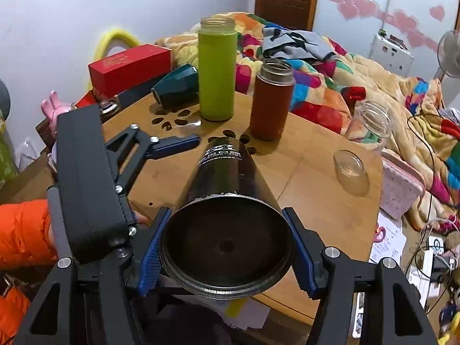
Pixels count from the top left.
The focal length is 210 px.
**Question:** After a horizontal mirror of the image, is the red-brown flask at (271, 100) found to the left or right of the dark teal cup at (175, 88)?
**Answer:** left

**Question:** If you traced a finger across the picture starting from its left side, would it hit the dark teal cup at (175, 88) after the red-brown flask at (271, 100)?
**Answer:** no

